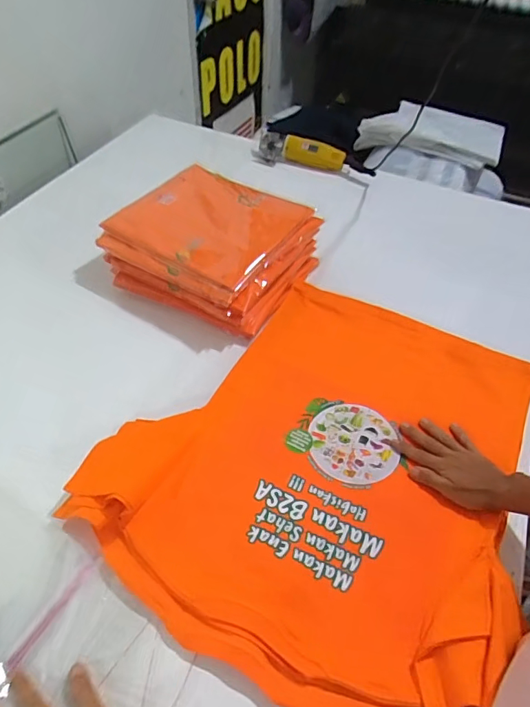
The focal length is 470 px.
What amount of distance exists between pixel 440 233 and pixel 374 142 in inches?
14.03

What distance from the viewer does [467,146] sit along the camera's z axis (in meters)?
1.400

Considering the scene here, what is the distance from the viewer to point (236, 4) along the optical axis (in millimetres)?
2126

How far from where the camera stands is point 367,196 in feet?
4.494

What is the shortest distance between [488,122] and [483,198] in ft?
0.914

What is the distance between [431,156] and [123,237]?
0.914 m

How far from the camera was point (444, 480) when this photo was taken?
681mm

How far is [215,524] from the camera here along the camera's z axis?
65.1 centimetres

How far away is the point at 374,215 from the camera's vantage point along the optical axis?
56.78 inches

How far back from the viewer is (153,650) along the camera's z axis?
56.5 cm

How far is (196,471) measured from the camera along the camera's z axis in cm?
69.5

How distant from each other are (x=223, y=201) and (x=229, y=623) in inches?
31.29

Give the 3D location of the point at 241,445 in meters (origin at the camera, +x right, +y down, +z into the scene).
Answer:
(-0.036, 0.147, 0.744)

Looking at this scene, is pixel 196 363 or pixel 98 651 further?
pixel 196 363

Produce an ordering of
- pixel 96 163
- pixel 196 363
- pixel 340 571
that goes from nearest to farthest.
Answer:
pixel 340 571
pixel 196 363
pixel 96 163

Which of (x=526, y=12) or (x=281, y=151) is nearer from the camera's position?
(x=281, y=151)

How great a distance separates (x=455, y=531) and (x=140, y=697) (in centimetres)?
45.0

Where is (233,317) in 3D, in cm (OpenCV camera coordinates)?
(-5.8, -6.6, 89.3)

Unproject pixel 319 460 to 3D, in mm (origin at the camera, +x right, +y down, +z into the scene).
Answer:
(85, 168, 728)

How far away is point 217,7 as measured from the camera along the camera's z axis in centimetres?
198.3

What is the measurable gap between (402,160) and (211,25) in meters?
1.237

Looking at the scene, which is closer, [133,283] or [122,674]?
[122,674]

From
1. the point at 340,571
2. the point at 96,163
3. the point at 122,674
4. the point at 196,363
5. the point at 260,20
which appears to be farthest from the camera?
the point at 260,20
